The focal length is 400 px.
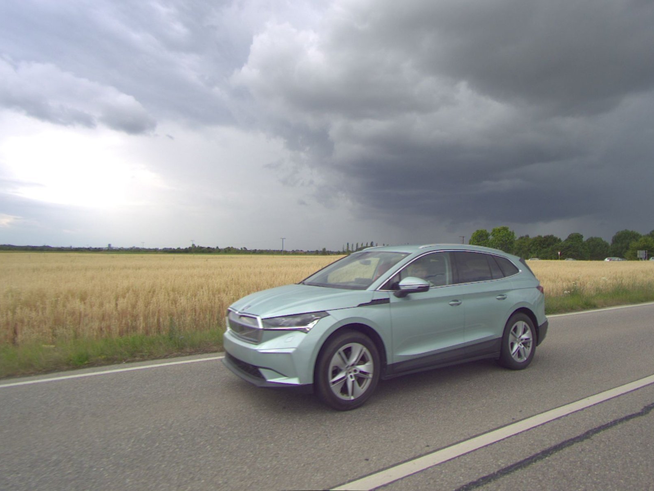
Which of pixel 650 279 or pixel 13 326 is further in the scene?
pixel 650 279

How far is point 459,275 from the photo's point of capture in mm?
5543

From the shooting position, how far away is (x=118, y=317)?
7.34 metres

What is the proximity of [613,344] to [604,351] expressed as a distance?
69cm

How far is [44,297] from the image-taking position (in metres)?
7.36

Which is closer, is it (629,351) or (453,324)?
(453,324)

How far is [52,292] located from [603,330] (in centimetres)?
1052

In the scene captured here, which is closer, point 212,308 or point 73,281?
point 212,308

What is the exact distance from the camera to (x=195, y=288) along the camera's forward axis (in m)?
9.13

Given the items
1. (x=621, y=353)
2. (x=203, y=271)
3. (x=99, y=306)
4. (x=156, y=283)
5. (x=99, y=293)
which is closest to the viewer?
(x=621, y=353)

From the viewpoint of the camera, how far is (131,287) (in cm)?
822

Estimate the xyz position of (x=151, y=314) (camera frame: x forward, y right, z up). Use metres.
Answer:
(7.71, -3.36, -1.26)

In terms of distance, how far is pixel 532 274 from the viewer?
592 centimetres

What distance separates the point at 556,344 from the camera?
5.87m

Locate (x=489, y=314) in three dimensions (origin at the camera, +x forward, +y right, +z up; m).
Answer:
(4.96, 2.00, -0.82)

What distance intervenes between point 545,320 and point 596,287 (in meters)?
10.5

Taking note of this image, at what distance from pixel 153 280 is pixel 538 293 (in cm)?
756

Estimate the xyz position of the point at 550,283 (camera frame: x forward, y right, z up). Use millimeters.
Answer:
(5798, 3234, -526)

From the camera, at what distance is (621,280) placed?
16.7m

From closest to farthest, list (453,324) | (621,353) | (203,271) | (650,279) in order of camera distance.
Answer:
(453,324) < (621,353) < (203,271) < (650,279)

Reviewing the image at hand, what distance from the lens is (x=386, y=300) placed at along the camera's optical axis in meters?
4.25

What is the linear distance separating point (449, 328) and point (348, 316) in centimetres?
124

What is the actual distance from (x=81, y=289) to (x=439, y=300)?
706 centimetres
